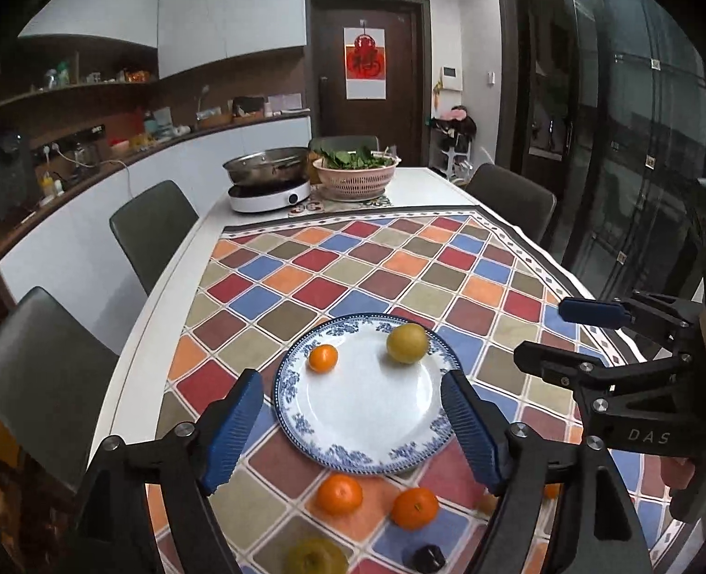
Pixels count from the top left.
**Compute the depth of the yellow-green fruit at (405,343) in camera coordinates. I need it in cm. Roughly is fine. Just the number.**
31

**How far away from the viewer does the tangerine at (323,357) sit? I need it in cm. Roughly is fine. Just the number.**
31

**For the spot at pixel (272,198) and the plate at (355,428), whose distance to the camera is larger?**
spot at pixel (272,198)

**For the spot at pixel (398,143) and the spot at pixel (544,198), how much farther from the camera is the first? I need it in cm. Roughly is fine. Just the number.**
159

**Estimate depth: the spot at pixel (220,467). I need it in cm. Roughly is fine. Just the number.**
7

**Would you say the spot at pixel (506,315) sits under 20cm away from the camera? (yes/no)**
No

